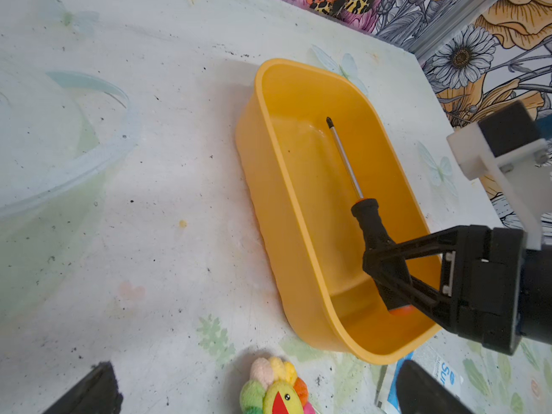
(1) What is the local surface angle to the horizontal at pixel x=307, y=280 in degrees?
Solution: About 83 deg
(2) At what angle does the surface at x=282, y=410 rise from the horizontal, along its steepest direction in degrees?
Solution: About 15 deg
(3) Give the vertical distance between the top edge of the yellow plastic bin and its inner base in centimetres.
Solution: About 6.3 cm
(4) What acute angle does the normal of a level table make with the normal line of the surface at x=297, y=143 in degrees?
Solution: About 1 deg
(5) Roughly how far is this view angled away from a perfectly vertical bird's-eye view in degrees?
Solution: About 43 deg
